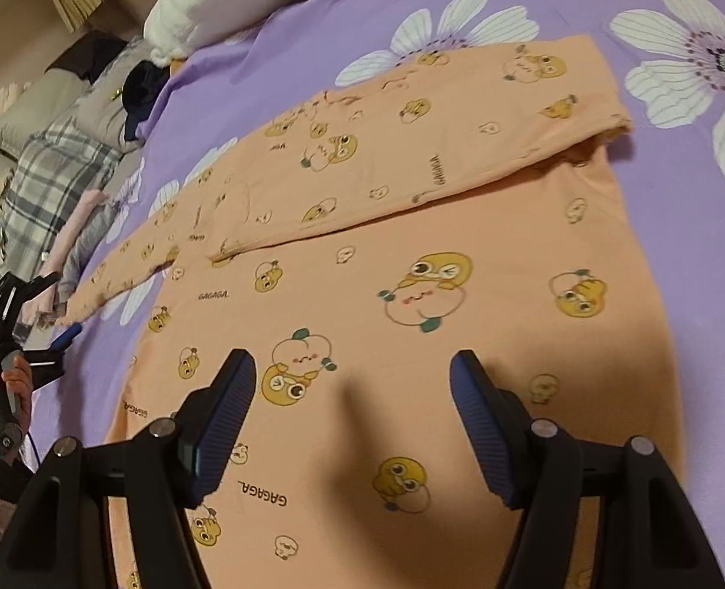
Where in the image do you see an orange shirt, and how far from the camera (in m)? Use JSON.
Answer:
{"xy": [413, 303], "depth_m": 0.176}

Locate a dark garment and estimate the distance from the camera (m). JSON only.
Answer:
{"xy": [142, 85], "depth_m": 0.589}

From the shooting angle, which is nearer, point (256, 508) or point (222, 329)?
point (256, 508)

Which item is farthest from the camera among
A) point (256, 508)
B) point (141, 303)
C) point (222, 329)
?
point (141, 303)

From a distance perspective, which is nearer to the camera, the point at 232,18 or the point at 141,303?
the point at 141,303

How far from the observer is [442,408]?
5.67 inches

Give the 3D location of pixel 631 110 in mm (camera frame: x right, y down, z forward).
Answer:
(173, -112, 159)

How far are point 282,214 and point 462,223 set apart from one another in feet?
0.453

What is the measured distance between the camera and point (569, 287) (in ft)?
0.453

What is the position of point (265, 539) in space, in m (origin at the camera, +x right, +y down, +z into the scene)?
(-0.047, 0.124, 0.146)

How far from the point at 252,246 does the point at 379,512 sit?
0.671 ft

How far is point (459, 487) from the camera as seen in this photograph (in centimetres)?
12.4

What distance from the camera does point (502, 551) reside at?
10.3cm

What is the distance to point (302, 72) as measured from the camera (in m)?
0.408

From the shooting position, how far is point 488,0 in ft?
0.898

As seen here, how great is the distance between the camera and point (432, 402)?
0.483ft

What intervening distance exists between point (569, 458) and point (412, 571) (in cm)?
9.2

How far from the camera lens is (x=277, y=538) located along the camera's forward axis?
0.144 meters

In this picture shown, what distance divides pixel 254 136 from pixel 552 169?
32.1cm
